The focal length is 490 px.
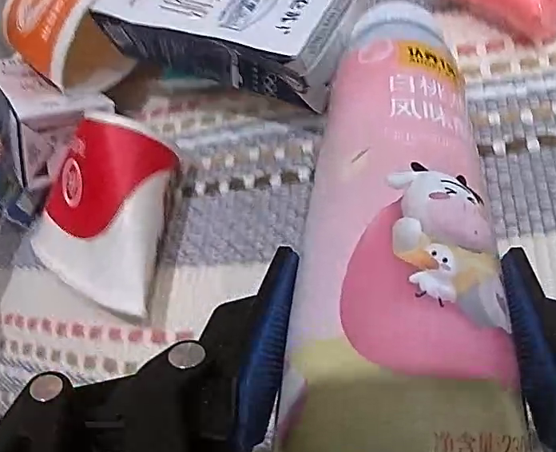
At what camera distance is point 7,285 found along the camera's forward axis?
0.255 metres

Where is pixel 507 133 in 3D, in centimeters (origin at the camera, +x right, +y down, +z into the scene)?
(8.3, -3.3, 16.3)

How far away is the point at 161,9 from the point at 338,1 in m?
0.082

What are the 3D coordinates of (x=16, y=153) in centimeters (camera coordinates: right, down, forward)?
(-13.1, -2.9, 21.6)

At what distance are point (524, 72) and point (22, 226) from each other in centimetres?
28.3

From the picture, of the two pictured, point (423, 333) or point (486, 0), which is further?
point (486, 0)

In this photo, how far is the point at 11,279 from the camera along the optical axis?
25.5 centimetres

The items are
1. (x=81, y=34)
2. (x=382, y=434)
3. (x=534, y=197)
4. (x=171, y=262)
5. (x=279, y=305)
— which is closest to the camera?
(x=382, y=434)

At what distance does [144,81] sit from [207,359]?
0.243 meters

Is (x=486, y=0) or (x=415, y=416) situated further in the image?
(x=486, y=0)

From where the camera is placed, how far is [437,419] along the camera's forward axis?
71 millimetres

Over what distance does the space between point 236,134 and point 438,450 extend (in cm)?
18.0

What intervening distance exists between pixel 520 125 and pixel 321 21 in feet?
0.276

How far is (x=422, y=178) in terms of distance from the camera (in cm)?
10.0

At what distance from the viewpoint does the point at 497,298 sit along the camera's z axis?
0.289ft

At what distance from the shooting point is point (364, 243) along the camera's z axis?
0.094 metres

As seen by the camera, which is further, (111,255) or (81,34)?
(81,34)

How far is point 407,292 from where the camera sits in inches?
3.34

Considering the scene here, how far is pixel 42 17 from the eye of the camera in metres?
0.241

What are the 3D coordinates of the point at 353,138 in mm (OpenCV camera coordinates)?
(18, -21, 118)

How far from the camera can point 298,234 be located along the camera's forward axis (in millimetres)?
183

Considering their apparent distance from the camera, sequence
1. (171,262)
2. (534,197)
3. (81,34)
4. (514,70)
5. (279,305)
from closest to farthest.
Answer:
(279,305) < (534,197) < (514,70) < (171,262) < (81,34)

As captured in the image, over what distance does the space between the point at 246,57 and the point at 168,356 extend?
0.133m
